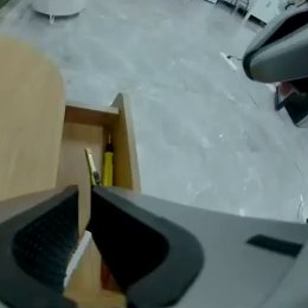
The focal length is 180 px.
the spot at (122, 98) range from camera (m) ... 0.37
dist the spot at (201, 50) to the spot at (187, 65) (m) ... 0.39
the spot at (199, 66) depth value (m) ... 1.37
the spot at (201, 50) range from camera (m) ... 1.53
